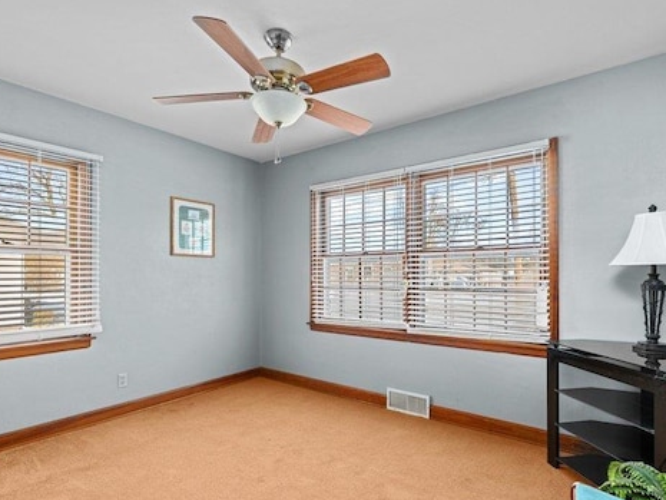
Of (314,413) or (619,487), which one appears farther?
(314,413)

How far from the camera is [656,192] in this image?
2.54 m

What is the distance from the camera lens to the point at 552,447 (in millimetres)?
2532

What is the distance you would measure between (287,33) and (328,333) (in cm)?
280

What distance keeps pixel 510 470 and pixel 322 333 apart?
223 centimetres

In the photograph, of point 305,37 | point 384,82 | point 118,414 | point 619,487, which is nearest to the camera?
point 619,487

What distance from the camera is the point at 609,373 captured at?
2.19 meters

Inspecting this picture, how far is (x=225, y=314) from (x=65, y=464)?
81.8 inches

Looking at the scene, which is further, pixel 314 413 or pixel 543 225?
pixel 314 413

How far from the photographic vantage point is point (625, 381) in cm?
210

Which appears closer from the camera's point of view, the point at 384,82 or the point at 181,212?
the point at 384,82

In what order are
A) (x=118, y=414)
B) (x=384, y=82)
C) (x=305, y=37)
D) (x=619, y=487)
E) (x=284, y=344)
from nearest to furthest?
(x=619, y=487)
(x=305, y=37)
(x=384, y=82)
(x=118, y=414)
(x=284, y=344)

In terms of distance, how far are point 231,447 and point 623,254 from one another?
2749 millimetres

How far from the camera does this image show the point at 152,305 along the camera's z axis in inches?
154

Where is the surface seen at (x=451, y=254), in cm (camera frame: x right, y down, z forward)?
(98, 4, 345)

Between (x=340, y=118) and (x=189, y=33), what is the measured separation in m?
0.94

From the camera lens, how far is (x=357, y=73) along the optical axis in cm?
206

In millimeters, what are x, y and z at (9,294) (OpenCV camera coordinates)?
(-2268, 318, 3031)

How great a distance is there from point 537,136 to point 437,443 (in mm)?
2310

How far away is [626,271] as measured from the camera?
103 inches

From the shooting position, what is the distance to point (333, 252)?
4.32 metres

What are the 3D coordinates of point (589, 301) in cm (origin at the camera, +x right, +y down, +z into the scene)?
(171, 35, 276)

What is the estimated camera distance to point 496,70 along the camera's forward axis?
280cm
